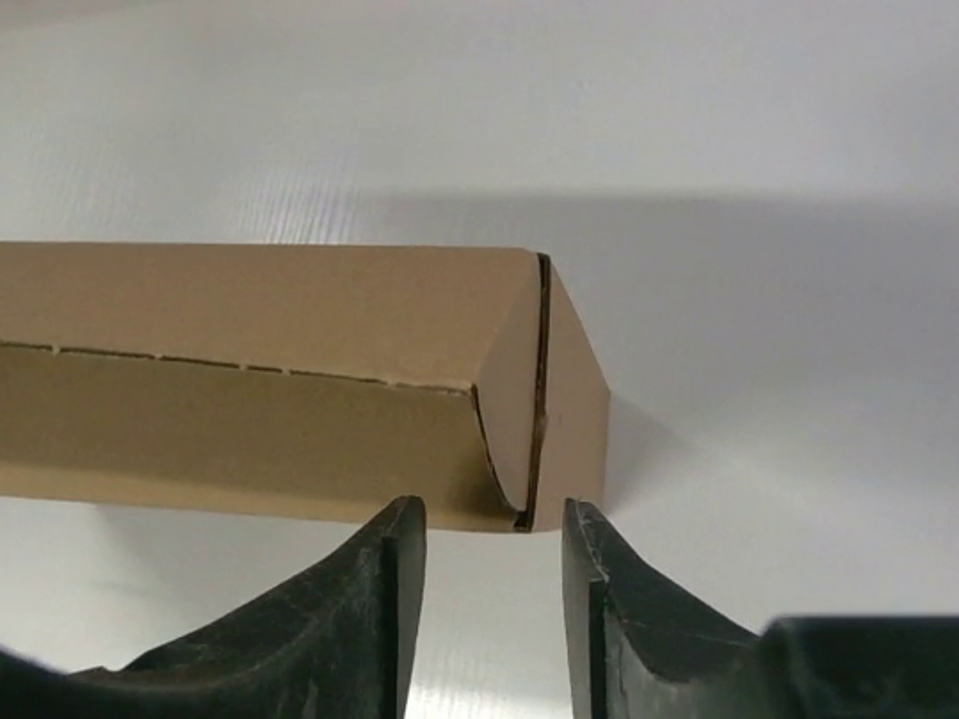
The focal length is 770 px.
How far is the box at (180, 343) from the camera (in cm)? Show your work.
Actual size ~ 7.0 cm
Edge pixels: (178, 505), (182, 243)
Size in the image = sqrt((182 - 178)**2 + (505 - 243)**2) = 262 px
Distance from the camera = focal length * actual size / size in the image = 770 * 7.0 / 262 = 20.6 cm
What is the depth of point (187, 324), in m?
0.163
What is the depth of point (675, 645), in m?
0.077
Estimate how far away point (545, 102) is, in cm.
36.6
